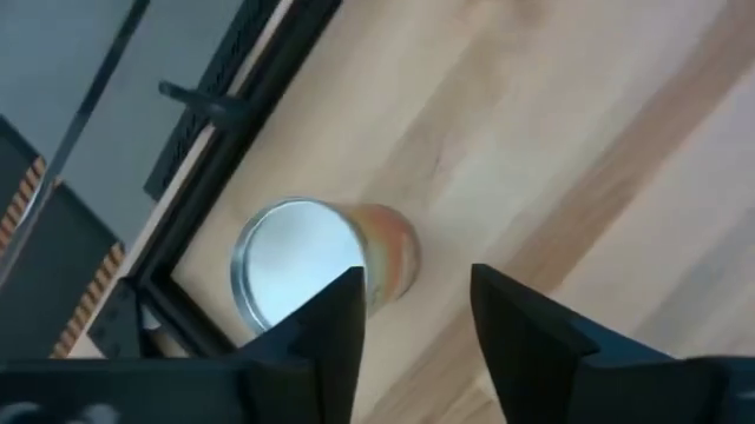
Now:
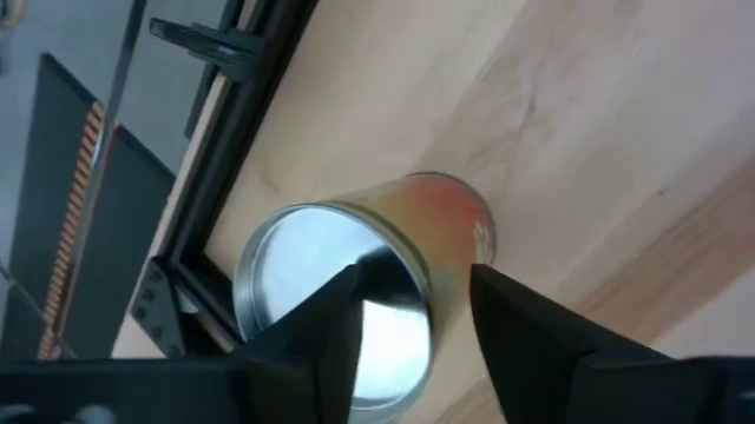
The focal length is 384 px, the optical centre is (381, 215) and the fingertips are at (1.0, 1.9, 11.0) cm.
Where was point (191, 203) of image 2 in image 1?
[167, 231]
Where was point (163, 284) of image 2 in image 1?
[129, 302]
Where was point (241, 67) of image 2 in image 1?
[229, 120]
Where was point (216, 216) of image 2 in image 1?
[186, 244]
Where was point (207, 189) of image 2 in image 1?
[183, 220]
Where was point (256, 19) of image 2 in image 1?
[245, 88]
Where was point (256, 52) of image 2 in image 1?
[243, 110]
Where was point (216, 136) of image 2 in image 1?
[200, 173]
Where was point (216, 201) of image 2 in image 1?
[189, 232]
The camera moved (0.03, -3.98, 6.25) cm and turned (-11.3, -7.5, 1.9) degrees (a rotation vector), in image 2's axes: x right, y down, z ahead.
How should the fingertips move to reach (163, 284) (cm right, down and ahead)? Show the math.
Same point in image 1: (129, 302)
Lens distortion: small
With the camera's turn undone = (129, 302) rotated by (11.3, 7.5, -1.9) degrees = (202, 228)
Disparity in y = 228 − 284 = -56 px
Pixels from centre = 228 − 215 = 13 px
Depth = (focal length × move down − pixels from centre × move ahead) ÷ disparity = (384 × (-3.98) − 13 × 6.25) ÷ (-56) = (-1528.32 − 81.25) ÷ (-56) = -1609.57 ÷ (-56) = 28.7 cm
Right of the camera ≈ -16.4 cm
Down from the camera ≈ 5.2 cm
From the fingertips = (right, down, depth) − fingertips = (-16.4, 5.2, 28.7) − (1.0, 1.9, 11.0) = (-17.4, 3.3, 17.7) cm
Would the fingertips close on that exact spot? no
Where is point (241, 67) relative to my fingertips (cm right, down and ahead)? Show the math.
Same point in image 1: (229, 120)
Lens distortion: small
With the camera's turn undone = (229, 120) rotated by (11.3, 7.5, -1.9) degrees = (272, 45)
Disparity in x = 272 − 241 = 31 px
Pixels from centre = 272 − 381 = -109 px
Depth = (focal length × move right − pixels from centre × move ahead) ÷ disparity = (384 × 0.03 − (-109) × 6.25) ÷ 31 = (11.52 − (-681.25)) ÷ 31 = 692.77 ÷ 31 = 22.3 cm
Right of the camera = (x − centre x) × depth ÷ focal length = (241 − 381) × 22.3 ÷ 384 = -8.1 cm
Down from the camera = (y − centre y) × depth ÷ focal length = (67 − 215) × 22.3 ÷ 384 = -8.6 cm
From the fingertips = (right, down, depth) − fingertips = (-8.1, -8.6, 22.3) − (1.0, 1.9, 11.0) = (-9.1, -10.5, 11.3) cm
Would the fingertips close on that exact spot? no
